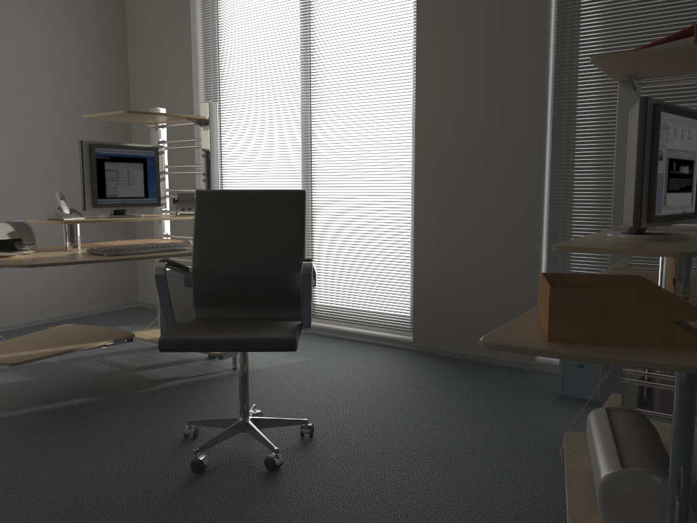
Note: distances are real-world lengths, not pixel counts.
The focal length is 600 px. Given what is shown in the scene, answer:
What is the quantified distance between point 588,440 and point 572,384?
4.90 ft

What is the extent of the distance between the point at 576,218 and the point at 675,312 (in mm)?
2281

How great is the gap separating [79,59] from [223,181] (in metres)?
1.52

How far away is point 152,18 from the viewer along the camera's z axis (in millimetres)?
5019

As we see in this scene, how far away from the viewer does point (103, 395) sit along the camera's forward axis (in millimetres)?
3096

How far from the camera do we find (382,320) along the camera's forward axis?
416 cm

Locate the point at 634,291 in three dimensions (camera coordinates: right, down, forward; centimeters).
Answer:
(57, 6, 121)

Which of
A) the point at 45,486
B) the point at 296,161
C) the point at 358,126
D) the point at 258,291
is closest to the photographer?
the point at 45,486

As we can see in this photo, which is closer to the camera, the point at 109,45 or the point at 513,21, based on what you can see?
the point at 513,21

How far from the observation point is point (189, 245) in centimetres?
331

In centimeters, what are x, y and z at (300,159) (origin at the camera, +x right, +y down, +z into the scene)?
(-36, -77, 454)

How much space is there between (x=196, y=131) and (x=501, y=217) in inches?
104

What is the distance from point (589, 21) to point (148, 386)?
3064 mm

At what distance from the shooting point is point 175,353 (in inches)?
153

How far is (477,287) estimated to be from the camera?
12.0ft

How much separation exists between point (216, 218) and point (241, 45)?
263 cm

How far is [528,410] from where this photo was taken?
9.44 feet

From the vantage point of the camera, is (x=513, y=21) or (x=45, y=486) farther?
(x=513, y=21)

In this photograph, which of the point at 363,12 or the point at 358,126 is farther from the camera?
the point at 358,126

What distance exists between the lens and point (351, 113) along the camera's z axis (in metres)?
4.25

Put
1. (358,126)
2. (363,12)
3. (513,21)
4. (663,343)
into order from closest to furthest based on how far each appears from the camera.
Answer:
(663,343), (513,21), (363,12), (358,126)

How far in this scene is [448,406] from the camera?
2935mm

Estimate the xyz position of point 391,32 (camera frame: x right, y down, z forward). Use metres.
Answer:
(0.28, -1.52, 4.02)
